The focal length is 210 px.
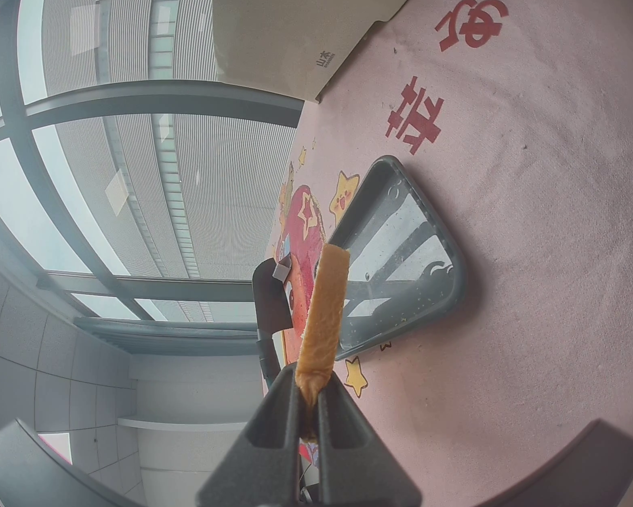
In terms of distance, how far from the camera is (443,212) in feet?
0.328

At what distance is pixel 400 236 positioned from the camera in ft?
0.421

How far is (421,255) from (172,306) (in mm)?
2549

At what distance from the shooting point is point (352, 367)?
17.3 centimetres

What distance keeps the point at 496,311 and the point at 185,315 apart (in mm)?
2616

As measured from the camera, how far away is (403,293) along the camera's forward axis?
121 mm

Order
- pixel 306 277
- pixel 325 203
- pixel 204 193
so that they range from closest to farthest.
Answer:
pixel 325 203
pixel 306 277
pixel 204 193

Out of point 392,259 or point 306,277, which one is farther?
point 306,277

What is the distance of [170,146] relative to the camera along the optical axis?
2.264 ft

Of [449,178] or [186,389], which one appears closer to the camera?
[449,178]

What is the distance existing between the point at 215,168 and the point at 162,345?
106.67 inches

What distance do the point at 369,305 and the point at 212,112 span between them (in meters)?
0.725

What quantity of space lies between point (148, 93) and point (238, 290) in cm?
148.7

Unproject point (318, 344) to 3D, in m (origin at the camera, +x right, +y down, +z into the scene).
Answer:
(0.001, 0.031, 0.068)

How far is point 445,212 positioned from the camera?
3.89 inches

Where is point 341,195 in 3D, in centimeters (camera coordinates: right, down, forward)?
(2.6, -5.9, 21.0)

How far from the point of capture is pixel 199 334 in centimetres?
196.2

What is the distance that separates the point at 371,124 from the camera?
16.2 centimetres

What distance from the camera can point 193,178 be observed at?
2.725 feet

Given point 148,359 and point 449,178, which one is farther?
point 148,359

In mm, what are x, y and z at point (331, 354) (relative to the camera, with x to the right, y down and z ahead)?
(5, 35, 67)

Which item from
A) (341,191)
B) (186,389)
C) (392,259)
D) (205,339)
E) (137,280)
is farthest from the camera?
(186,389)

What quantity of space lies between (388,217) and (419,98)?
8.2 cm
